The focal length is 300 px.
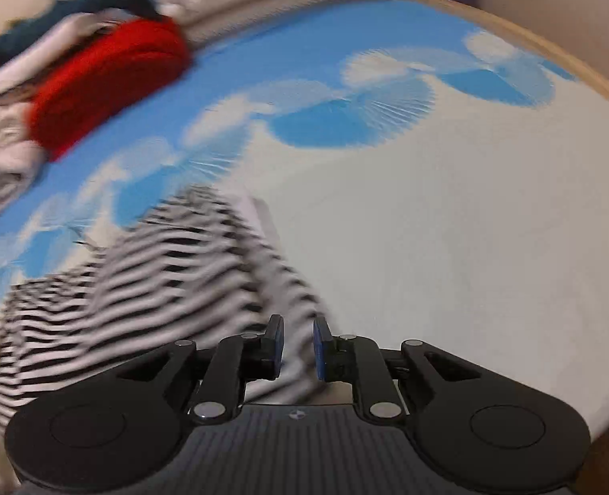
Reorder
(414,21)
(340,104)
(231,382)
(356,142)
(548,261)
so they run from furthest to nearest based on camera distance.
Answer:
1. (414,21)
2. (340,104)
3. (356,142)
4. (548,261)
5. (231,382)

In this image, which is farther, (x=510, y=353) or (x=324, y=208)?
(x=324, y=208)

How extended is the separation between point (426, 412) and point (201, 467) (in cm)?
4.6

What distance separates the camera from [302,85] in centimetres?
49.8

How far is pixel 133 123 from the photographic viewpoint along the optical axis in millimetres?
666

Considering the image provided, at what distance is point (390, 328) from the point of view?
0.725ft

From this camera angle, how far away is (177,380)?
67mm

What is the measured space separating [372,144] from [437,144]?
0.082 meters

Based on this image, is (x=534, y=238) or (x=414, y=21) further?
(x=414, y=21)

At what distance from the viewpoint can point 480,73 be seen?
403 mm

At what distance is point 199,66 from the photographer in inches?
30.98

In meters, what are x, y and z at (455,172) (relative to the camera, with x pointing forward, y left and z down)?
(0.293, -0.167, -0.084)

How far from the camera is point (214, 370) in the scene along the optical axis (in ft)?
0.238

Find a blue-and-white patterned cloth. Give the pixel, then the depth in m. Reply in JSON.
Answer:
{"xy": [341, 124], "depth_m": 0.393}

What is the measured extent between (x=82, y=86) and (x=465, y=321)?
1.030 m

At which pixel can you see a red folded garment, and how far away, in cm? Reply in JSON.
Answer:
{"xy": [101, 84], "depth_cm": 63.5}

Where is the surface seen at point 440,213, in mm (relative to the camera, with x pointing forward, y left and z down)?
(269, -132, -34)

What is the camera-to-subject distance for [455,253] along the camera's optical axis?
0.793 ft

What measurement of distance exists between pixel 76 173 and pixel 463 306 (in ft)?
2.911
